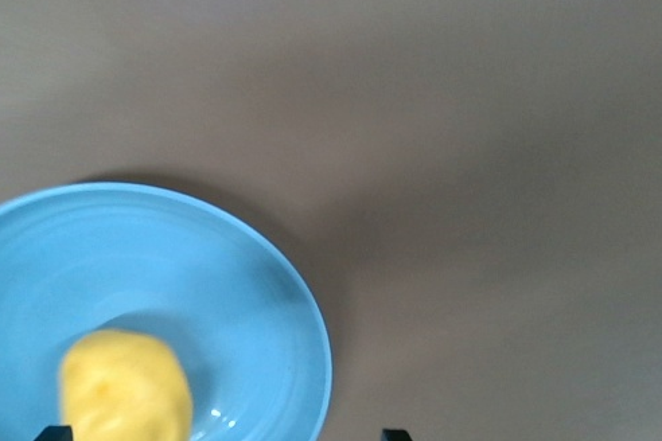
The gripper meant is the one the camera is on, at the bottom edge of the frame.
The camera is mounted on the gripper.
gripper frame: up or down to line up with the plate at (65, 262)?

Up

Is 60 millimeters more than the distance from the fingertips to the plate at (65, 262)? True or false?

False

